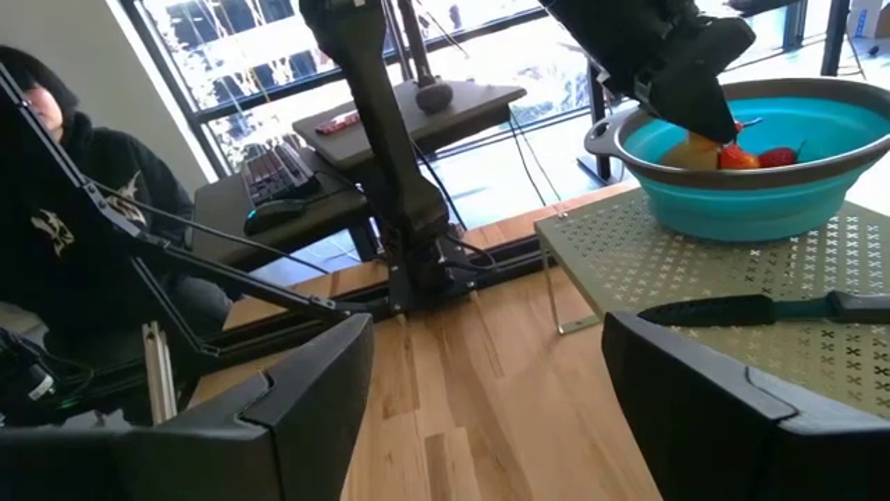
Query: Along the gripper frame's vertical axis, how far is the bowl located at (x=823, y=113) from where the gripper points?
Result: 3.1 centimeters up.
Query: So is the bowl located at (x=823, y=113) left of the fingers, or right of them?
Result: Right.
Query: how far in front of the tool tip is the bowl located at (x=823, y=113), along the approach
Result: 29.8 centimeters.
Query: Looking at the gripper, is the black-handled knife located at (x=848, y=308) off to its left or its right?
Result: Right.
Query: depth from camera for the black-handled knife located at (x=848, y=308)
Result: 26.6 centimeters.
